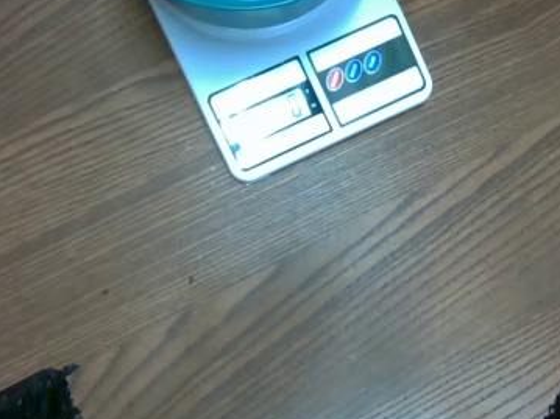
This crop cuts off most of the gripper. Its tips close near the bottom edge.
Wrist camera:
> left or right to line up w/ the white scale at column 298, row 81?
left
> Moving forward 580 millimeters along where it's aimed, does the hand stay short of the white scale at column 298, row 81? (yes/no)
No.
